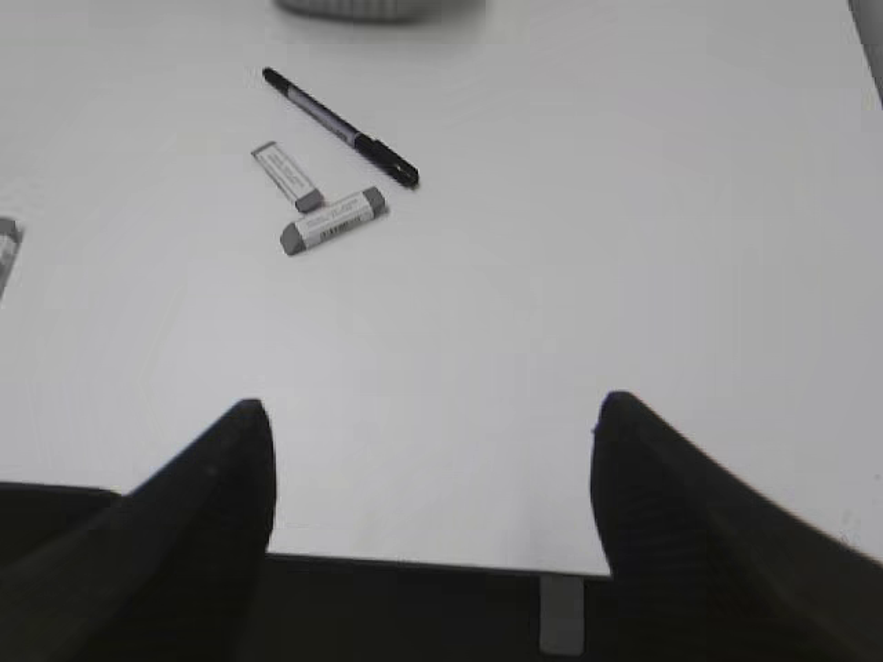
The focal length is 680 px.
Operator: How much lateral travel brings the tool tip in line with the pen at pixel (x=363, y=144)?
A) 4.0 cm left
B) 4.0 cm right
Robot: A
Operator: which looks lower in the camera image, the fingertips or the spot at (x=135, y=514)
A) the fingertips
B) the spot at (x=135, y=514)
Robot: B
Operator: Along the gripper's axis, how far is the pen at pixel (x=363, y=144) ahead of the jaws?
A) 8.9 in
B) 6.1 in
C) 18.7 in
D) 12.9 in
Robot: D
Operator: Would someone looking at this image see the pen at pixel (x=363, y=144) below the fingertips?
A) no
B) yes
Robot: A
